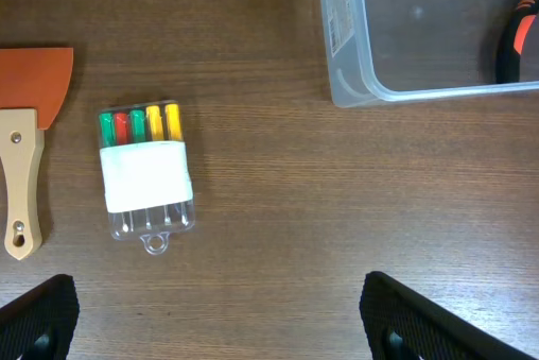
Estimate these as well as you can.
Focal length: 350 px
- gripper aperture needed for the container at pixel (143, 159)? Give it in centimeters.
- 6.8 cm
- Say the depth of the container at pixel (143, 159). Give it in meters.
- 0.280 m
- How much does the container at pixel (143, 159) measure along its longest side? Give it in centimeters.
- 13.2 cm
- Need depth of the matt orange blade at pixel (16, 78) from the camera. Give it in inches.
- 11.6 in
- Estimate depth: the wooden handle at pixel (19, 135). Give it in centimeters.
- 29.4 cm
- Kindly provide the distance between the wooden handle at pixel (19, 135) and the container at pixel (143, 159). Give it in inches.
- 4.4 in
